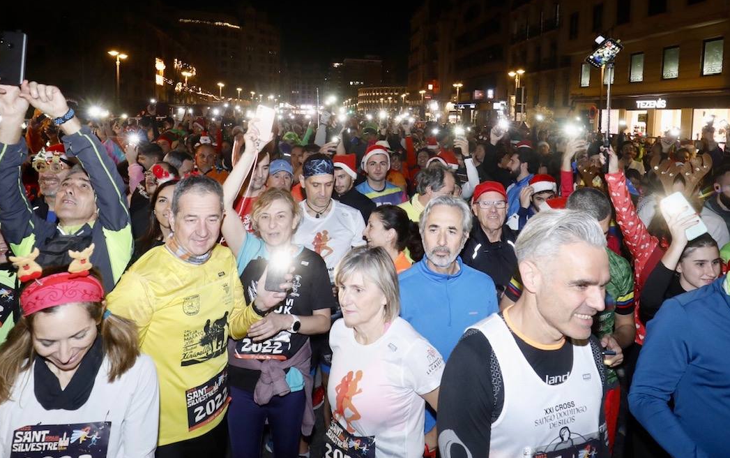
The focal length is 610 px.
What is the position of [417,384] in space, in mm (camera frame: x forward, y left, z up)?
(3071, -267, -790)

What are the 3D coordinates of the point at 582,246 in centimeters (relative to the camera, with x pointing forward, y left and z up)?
(232, -84, -7)

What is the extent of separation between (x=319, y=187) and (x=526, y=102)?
48.6 metres

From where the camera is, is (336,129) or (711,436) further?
(336,129)

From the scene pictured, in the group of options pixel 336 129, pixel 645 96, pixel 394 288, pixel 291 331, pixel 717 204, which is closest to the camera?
pixel 394 288

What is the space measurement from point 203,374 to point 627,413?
3.96 meters

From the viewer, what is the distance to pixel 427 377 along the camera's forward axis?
3070 millimetres

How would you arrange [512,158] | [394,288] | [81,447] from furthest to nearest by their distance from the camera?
[512,158]
[394,288]
[81,447]

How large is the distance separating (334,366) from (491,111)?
49.6 meters

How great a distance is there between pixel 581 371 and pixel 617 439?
12.0ft

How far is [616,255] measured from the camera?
176 inches

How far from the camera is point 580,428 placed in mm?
2457

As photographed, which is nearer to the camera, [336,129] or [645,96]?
[336,129]

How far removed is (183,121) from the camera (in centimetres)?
2510

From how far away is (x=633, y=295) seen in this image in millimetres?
4282

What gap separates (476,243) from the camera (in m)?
5.41

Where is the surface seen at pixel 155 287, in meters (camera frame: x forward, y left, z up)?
(3.47, 1.17, -0.33)

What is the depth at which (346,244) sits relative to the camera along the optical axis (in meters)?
5.75

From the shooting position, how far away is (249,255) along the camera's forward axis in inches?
174

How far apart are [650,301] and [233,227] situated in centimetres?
286

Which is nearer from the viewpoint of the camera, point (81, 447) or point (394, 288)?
point (81, 447)

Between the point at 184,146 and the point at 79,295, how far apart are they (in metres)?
9.96

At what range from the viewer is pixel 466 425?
230 centimetres
